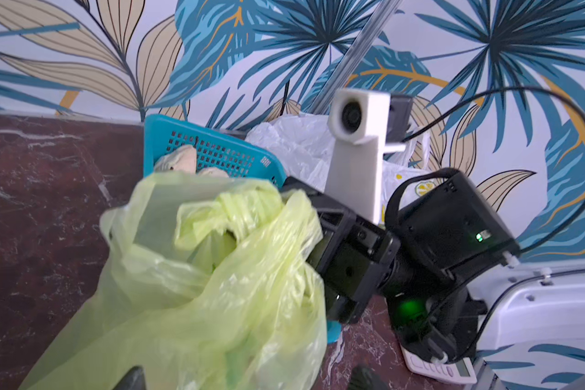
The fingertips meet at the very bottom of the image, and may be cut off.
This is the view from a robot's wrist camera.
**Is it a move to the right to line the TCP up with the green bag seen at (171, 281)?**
no

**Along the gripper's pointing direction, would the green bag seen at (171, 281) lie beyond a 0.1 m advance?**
no

